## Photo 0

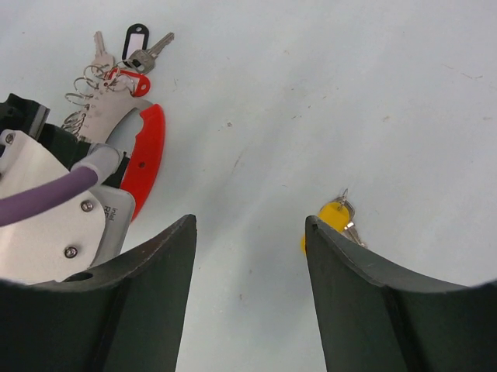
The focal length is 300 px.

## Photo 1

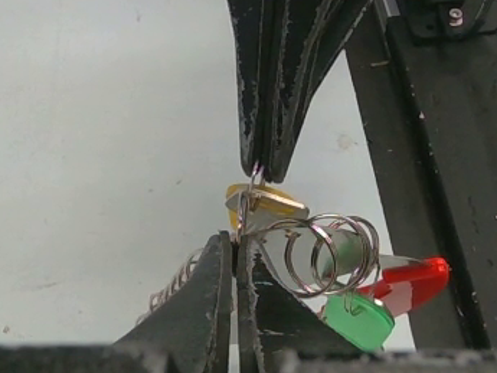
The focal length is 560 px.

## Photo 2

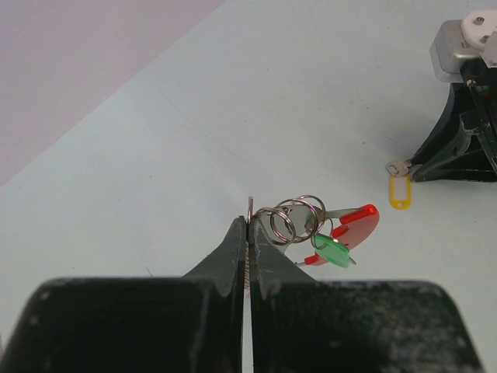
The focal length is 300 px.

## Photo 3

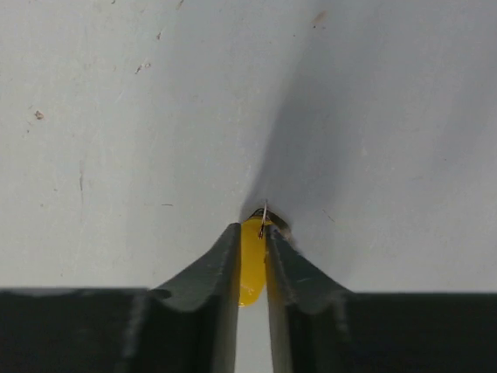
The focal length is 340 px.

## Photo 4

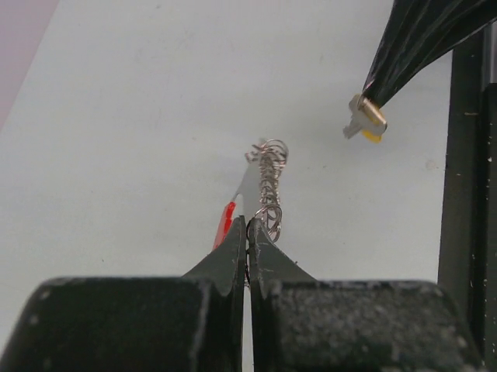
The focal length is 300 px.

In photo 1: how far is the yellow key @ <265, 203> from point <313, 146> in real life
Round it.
26 cm.
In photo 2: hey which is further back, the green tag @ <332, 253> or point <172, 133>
Point <172, 133>.
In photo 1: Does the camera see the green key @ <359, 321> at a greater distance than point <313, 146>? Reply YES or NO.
NO.
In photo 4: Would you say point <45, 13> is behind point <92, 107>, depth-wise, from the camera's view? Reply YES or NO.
YES.
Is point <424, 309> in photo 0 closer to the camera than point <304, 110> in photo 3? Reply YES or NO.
YES.
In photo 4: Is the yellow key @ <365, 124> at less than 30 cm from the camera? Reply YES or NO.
YES.
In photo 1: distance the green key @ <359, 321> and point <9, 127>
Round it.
33 cm.
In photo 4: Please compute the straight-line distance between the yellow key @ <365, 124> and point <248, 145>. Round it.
25 cm.
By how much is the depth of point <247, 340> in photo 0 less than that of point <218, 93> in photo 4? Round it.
22 cm.
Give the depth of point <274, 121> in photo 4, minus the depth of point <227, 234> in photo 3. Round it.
29 cm.
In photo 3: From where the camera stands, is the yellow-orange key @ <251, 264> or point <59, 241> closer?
The yellow-orange key @ <251, 264>.
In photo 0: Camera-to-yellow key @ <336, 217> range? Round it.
23 cm.
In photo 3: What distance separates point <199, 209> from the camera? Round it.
16 cm.
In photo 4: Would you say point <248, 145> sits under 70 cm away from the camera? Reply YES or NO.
YES.
